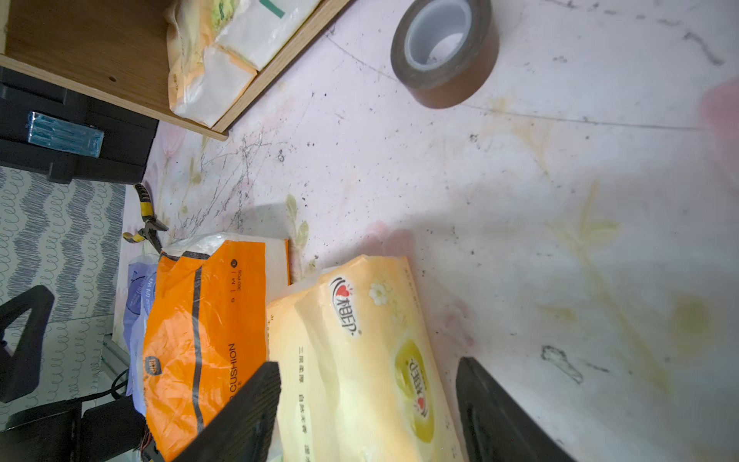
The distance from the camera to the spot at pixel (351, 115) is 8 inches.
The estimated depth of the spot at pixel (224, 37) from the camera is 8 inches.
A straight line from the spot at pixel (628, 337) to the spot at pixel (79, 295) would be 33 inches long.
